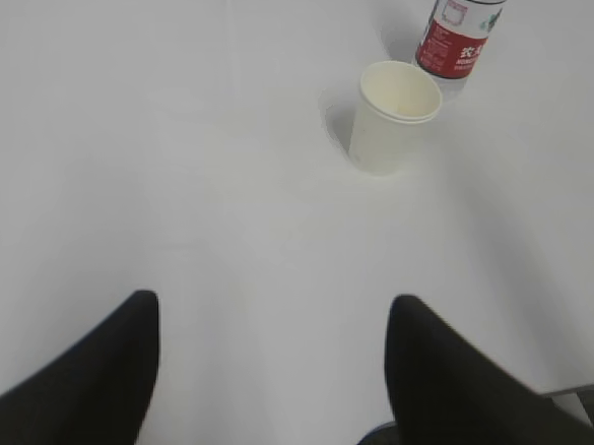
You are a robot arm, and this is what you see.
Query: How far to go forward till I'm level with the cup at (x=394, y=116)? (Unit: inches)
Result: around 11.6in
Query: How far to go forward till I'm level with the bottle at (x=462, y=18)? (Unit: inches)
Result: around 15.7in
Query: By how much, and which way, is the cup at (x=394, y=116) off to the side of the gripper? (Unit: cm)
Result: 9.7cm right
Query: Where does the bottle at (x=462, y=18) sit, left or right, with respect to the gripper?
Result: right
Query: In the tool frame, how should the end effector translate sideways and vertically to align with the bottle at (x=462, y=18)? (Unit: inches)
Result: 7.0in right, 1.9in up
